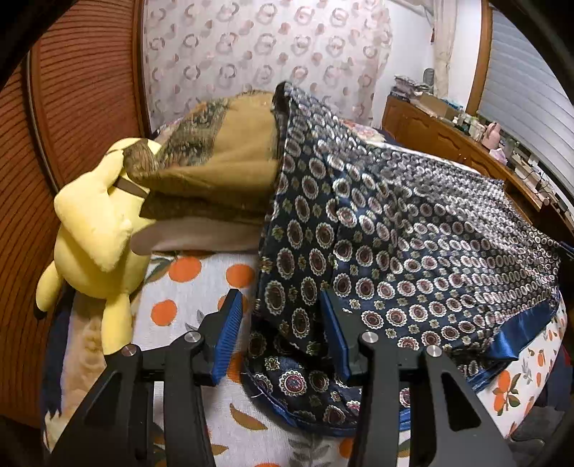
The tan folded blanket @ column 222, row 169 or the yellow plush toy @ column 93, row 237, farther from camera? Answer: yellow plush toy
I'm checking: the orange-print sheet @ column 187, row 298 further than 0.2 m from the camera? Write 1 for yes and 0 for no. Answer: 0
